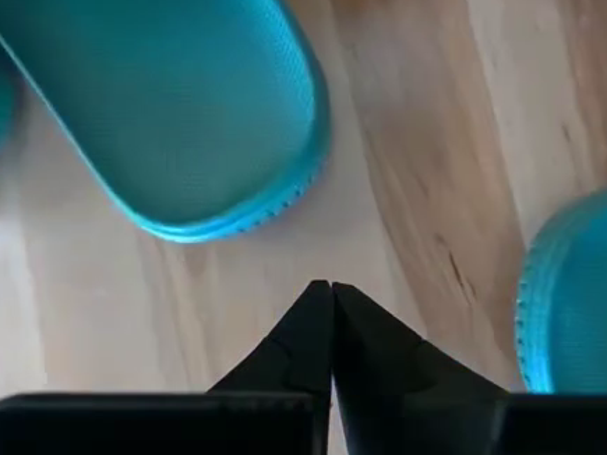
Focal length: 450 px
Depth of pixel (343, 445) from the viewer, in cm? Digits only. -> 15
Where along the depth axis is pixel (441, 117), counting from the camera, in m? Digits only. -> 0.15
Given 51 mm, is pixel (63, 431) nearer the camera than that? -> Yes.
